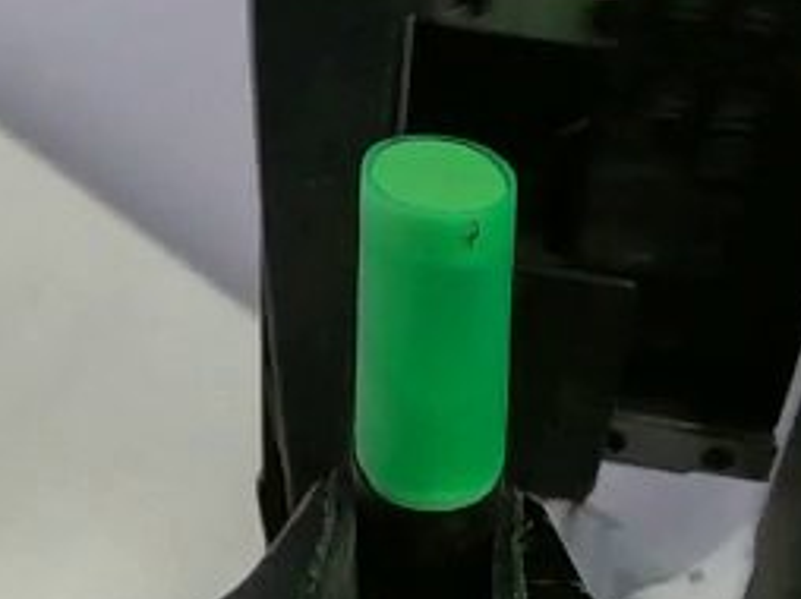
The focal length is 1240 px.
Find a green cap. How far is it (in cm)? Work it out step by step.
Position in the image: (439, 200)
Edge pixels: (429, 509), (440, 140)
Size in pixels = sqrt((440 - 429)^2 + (509 - 140)^2) = 369 px
Actual size ≈ 3.8 cm
Depth = focal length * actual size / size in pixels = 1240 * 3.8 / 369 = 12.8 cm
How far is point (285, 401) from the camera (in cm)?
17.1
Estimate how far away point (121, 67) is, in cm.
85.8
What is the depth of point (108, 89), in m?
0.867
